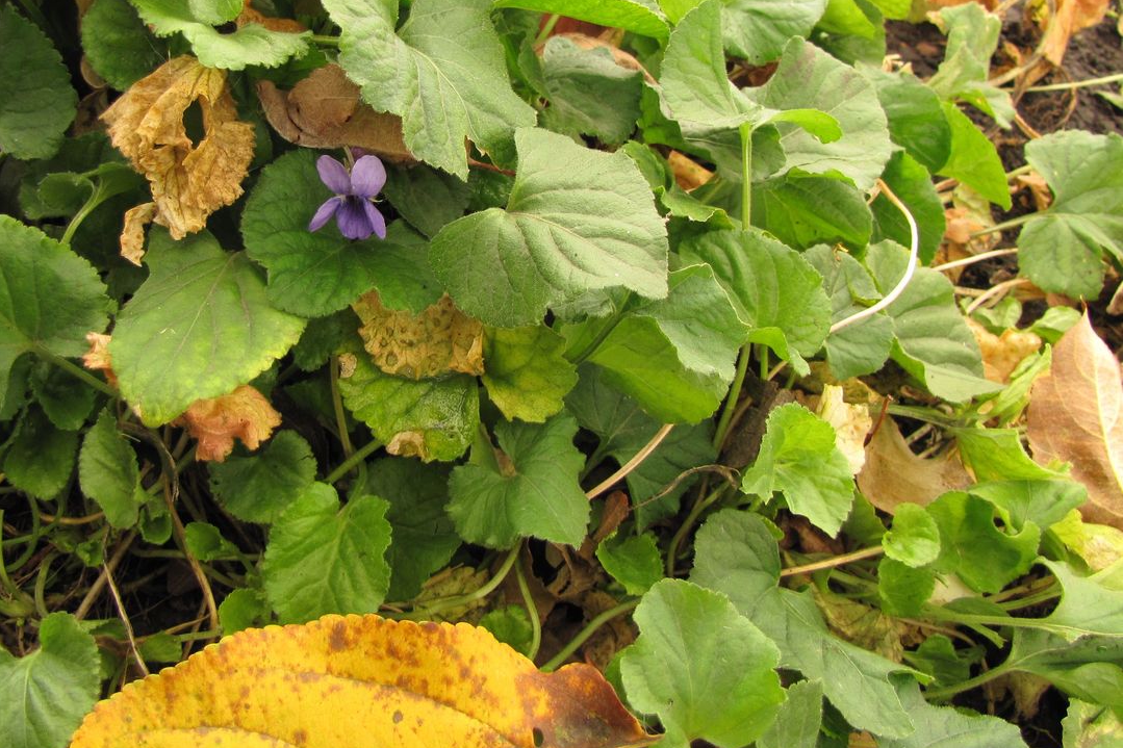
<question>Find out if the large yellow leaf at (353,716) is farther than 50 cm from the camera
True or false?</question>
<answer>False.</answer>
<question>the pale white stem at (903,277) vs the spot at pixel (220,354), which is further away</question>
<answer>pale white stem at (903,277)</answer>
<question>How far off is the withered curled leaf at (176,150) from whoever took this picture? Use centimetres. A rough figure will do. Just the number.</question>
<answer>30</answer>
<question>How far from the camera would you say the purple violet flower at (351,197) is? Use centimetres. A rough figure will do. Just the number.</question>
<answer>29</answer>
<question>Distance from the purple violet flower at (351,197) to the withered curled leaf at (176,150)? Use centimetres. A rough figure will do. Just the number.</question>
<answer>4</answer>
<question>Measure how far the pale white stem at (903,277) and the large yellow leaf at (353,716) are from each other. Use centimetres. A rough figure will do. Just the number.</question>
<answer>17</answer>
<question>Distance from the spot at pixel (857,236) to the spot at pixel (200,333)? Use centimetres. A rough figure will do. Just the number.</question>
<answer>17</answer>
